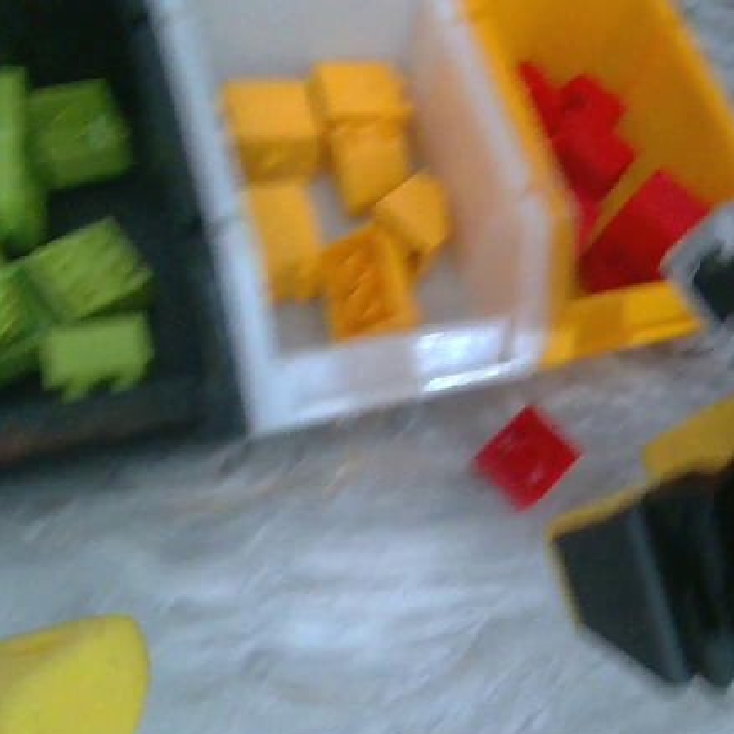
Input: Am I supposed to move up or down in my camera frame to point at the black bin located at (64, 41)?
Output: Shift up.
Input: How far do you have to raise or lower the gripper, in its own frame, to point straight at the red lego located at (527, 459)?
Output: You'd move 6.9 cm down.
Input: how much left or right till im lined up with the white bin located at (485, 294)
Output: 0.5 cm to the right.
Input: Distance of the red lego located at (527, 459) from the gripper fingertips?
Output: Approximately 18.8 cm.
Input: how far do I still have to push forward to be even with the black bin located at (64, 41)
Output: Still 22.4 cm.
